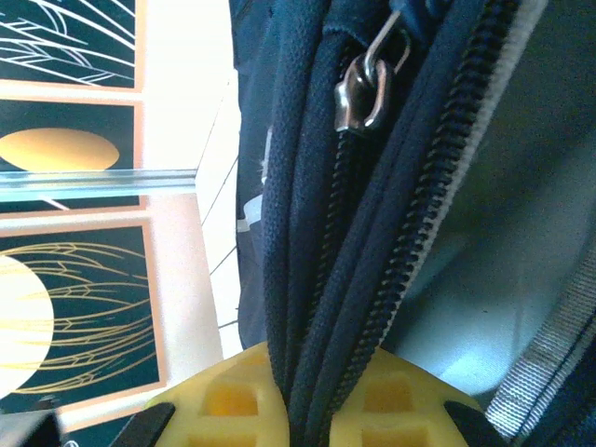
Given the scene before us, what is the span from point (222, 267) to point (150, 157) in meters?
0.272

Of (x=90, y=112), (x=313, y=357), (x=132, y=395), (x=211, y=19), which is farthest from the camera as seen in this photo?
(x=132, y=395)

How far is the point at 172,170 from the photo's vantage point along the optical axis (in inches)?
30.43

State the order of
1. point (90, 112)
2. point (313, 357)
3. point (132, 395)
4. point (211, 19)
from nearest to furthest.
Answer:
point (313, 357)
point (211, 19)
point (90, 112)
point (132, 395)

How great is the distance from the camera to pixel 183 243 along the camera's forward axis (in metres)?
0.759

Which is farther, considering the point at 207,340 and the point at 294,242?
the point at 207,340

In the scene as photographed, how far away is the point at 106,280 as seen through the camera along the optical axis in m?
0.693

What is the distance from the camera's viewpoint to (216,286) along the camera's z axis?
0.662m

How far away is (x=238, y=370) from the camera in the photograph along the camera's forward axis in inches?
2.95

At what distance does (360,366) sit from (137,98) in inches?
22.67

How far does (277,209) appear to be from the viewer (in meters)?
0.069

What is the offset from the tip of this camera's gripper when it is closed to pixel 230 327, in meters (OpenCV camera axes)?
(-0.112, 0.129, 0.509)

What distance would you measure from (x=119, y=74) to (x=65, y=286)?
1.331 feet

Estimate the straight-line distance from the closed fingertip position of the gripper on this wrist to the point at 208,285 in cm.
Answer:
68.2

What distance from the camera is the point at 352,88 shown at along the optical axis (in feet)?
0.198

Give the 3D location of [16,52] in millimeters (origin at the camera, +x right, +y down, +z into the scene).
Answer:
(-325, -202, 420)

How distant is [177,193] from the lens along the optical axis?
2.574ft

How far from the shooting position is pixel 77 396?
623mm

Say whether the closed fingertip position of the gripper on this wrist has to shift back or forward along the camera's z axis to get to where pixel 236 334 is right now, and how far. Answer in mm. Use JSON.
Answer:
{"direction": "forward", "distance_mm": 483}

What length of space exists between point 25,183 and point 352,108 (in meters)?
0.792

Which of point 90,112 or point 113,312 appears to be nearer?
point 90,112

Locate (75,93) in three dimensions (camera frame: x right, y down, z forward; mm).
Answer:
(-306, -185, 503)

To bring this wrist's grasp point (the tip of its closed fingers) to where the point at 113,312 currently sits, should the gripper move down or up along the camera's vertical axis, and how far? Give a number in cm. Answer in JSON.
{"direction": "down", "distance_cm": 12.4}

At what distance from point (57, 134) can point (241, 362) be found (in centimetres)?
64.7

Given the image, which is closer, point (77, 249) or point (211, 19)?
point (211, 19)

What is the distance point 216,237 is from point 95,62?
0.303m

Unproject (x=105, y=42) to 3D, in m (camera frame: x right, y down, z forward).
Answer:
(-0.228, -0.219, 0.431)
